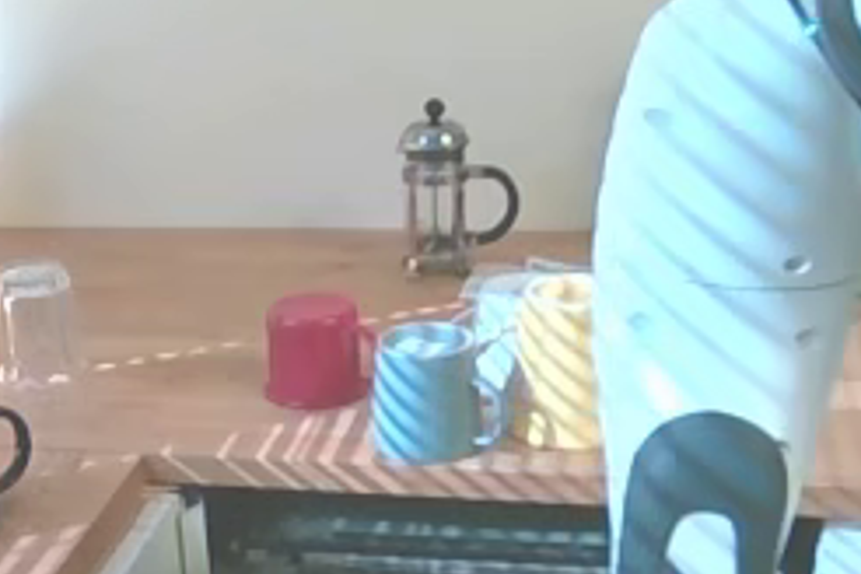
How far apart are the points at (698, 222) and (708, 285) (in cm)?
2.6
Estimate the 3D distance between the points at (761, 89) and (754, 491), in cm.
15.7
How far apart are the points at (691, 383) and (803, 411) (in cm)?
4.7
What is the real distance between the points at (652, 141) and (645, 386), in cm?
10.0
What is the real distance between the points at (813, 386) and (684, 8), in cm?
16.3
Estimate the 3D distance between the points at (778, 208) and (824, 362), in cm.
7.2
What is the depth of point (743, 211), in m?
0.551
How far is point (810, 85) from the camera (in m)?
0.536
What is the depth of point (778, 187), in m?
0.546
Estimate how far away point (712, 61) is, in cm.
54.5
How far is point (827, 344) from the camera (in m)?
0.574
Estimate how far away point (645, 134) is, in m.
0.572
